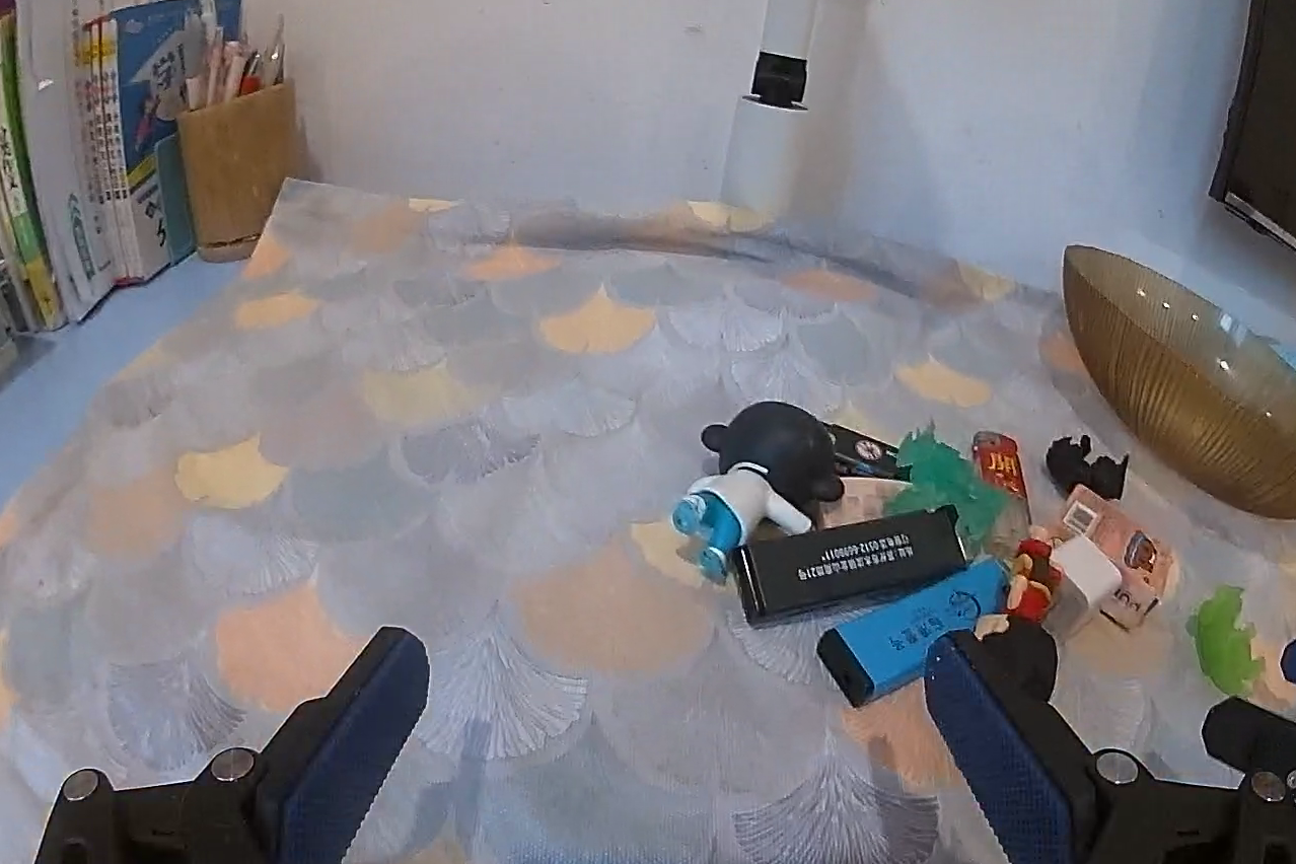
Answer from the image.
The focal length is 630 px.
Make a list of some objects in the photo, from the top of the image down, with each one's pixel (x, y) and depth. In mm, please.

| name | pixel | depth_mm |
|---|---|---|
| wooden pen holder | [237, 154] | 316 |
| black box | [857, 454] | 240 |
| red can | [996, 454] | 253 |
| black-haired toy figurine | [777, 460] | 205 |
| small black toy | [1068, 462] | 248 |
| green plastic toy | [940, 476] | 211 |
| pink box | [1145, 564] | 191 |
| black box | [777, 579] | 180 |
| red toy figurine | [1035, 584] | 165 |
| blue box | [870, 657] | 164 |

